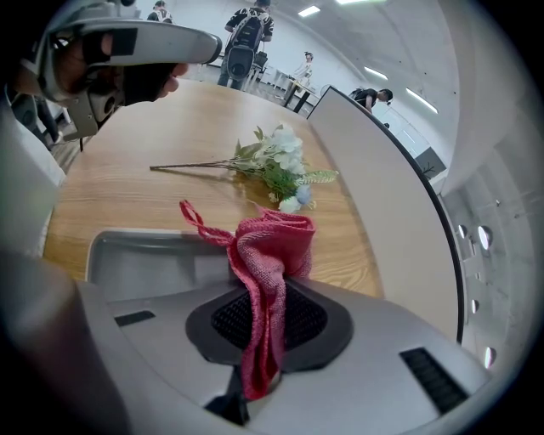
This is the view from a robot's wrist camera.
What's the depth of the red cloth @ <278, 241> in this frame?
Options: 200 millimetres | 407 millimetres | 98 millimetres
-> 98 millimetres
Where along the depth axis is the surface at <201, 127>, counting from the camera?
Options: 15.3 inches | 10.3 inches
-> 10.3 inches
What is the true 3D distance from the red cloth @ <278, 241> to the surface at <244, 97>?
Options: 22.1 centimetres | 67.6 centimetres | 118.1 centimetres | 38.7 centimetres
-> 67.6 centimetres
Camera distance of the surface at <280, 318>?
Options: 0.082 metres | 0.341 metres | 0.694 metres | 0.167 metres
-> 0.082 metres
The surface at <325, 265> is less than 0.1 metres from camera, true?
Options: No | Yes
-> No
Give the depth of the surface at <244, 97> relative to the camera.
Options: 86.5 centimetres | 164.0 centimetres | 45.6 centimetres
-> 45.6 centimetres
